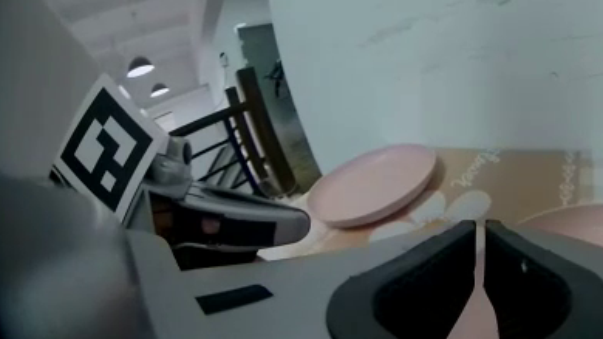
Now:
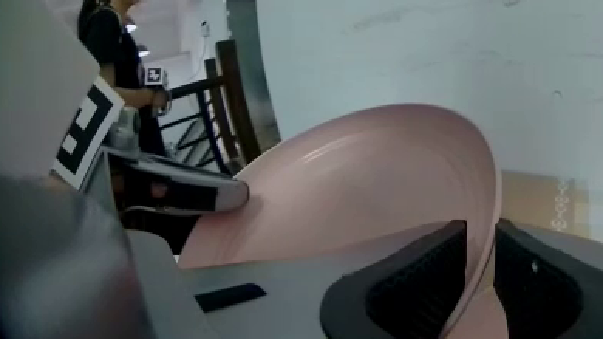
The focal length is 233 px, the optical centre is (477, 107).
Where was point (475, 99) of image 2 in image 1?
[483, 90]
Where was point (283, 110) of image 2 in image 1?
[311, 125]
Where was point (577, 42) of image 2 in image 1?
[564, 28]
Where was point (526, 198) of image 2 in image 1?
[537, 171]
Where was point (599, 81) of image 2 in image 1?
[588, 59]
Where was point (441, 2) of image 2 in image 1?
[443, 9]
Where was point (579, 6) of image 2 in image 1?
out of view
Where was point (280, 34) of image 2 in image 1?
[300, 56]
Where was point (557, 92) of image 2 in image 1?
[553, 73]
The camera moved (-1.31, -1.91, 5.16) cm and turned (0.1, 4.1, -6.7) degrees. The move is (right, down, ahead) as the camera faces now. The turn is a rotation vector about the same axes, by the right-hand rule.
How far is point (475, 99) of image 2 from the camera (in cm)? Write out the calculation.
Same point in image 1: (483, 90)
Lens distortion: small
Without the rotation = (483, 90) rotated by (-0.1, -4.1, 6.7) degrees = (468, 90)
Parallax in y = 90 - 99 = -9 px, too small to triangulate
Depth by eye: about 39.0 cm
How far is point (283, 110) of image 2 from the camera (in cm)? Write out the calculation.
Same point in image 1: (311, 125)
Lens distortion: too large to triangulate
Depth by eye: about 73.1 cm
